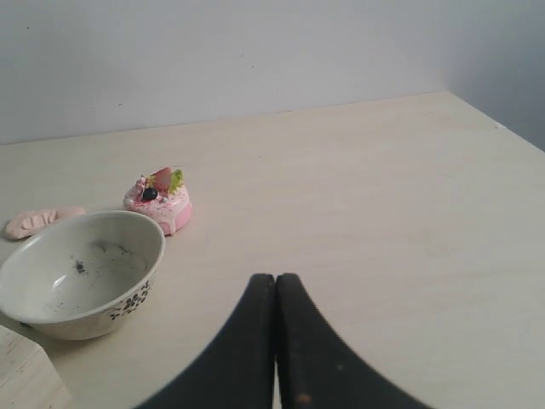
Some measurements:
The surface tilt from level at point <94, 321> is 71°.
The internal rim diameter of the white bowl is 11 centimeters.
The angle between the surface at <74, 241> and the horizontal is 71°.
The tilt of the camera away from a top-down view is 55°.
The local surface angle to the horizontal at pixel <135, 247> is 66°.
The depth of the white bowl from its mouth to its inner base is 5 centimeters.
